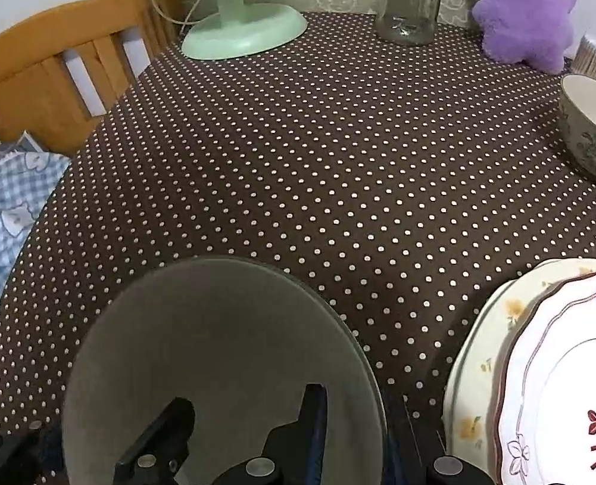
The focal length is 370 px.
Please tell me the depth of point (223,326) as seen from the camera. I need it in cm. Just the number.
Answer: 13.1
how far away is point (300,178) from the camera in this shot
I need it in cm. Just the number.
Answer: 28.3
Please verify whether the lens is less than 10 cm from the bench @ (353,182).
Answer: No
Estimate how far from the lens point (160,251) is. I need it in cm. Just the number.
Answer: 25.9
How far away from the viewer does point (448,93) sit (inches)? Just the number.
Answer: 13.6
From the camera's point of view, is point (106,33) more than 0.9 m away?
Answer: No
